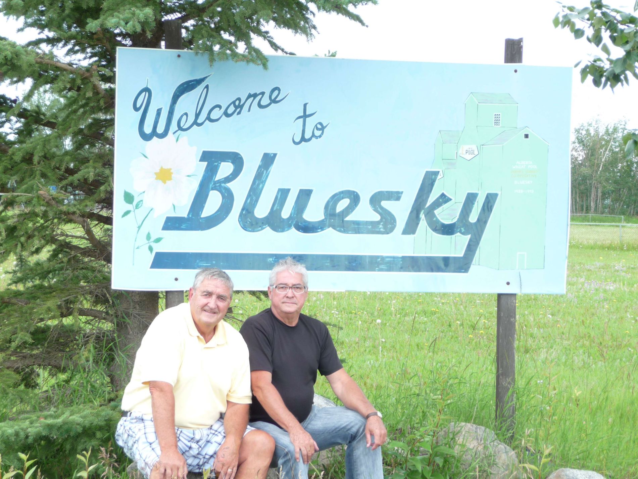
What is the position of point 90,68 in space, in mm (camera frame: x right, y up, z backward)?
(-1446, 1079, -3658)

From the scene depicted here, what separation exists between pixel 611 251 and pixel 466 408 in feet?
56.4

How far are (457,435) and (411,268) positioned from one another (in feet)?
3.62

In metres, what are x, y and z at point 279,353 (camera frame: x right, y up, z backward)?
(-0.22, -0.63, -3.21)

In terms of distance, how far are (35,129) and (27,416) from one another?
195 cm

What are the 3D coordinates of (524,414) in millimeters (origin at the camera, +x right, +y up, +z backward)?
(1441, -1221, -4055)

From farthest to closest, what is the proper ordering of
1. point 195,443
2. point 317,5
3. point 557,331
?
point 557,331, point 317,5, point 195,443

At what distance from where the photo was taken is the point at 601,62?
10.6 ft

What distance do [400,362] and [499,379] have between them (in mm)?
1700

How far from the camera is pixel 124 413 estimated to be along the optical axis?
346 centimetres

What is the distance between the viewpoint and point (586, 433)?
405 cm

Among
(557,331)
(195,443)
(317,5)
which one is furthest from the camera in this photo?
(557,331)

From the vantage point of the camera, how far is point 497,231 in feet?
13.0

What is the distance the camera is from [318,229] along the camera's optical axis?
12.5ft

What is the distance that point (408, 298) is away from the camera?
31.2ft

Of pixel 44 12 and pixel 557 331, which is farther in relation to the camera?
pixel 557 331

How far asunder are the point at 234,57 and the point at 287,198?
924mm

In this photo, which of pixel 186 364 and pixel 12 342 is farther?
pixel 12 342

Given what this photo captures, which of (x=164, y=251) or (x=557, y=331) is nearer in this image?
(x=164, y=251)

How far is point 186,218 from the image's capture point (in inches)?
145

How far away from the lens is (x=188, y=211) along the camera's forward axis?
369 centimetres

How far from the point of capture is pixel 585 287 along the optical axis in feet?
35.9

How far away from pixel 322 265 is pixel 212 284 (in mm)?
988
